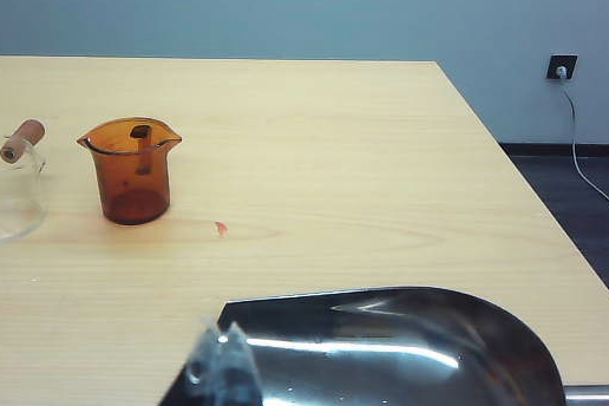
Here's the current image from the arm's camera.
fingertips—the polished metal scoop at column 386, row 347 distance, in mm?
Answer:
198 mm
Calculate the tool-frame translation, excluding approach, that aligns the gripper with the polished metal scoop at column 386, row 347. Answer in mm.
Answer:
63 mm right; 150 mm down
